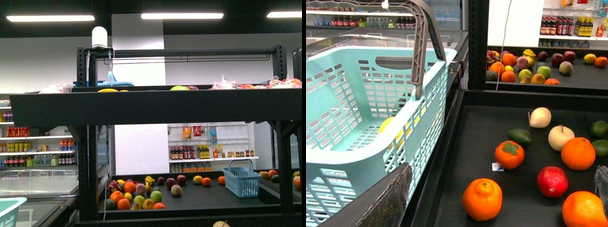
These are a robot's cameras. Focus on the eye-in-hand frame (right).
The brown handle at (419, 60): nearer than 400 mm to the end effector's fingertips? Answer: Yes
